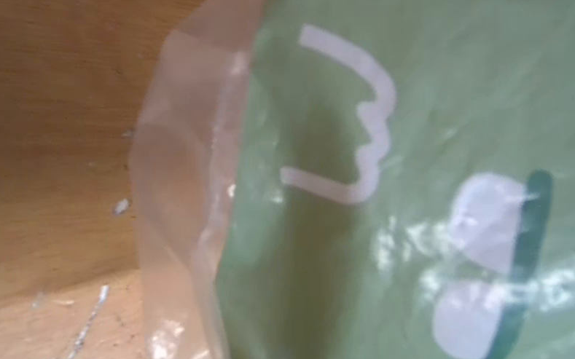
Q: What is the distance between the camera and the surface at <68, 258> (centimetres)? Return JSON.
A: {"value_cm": 16.0}
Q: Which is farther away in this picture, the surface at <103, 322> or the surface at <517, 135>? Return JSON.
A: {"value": "surface at <103, 322>"}
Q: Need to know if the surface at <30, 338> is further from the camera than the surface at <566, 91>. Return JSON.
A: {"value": true}
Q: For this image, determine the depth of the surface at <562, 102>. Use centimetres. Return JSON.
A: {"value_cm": 7.9}
